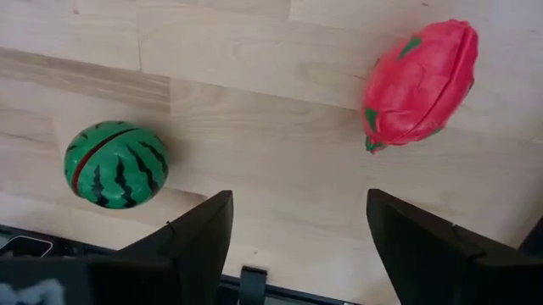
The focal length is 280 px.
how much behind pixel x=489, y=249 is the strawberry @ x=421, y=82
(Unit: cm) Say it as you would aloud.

seven centimetres

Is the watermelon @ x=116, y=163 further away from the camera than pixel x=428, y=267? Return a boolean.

true

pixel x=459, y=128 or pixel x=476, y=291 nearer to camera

pixel x=476, y=291

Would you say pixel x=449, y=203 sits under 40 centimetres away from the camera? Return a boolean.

true

